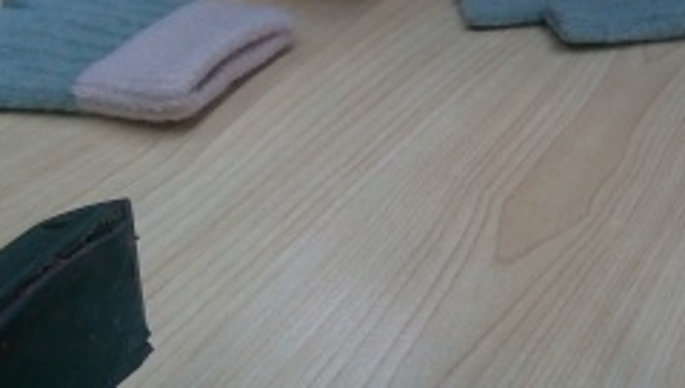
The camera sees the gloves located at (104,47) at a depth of 10.4 inches.
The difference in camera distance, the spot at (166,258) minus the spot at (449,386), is 1.6 inches.
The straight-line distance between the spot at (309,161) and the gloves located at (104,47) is 4.5 inches.
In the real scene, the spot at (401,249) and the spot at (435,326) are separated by 1.1 inches, point to point.
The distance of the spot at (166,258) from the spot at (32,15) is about 7.2 inches.
